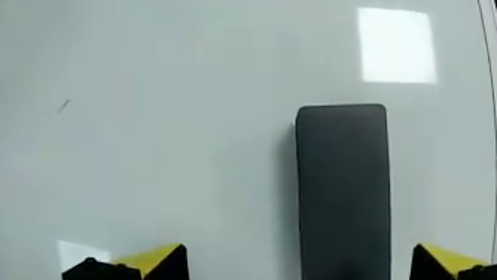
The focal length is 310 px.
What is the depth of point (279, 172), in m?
0.19
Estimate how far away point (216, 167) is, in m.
0.20
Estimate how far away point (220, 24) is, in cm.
20.3
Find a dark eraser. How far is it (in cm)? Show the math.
Location: (344, 204)
Edge pixels: (298, 208), (390, 204)
Apparent span = √((390 - 298)² + (208 - 204)²) = 92 px
Physical span ≈ 4.7 cm
Depth = focal length · physical span / apparent span = 310 · 4.7 / 92 = 15.8 cm
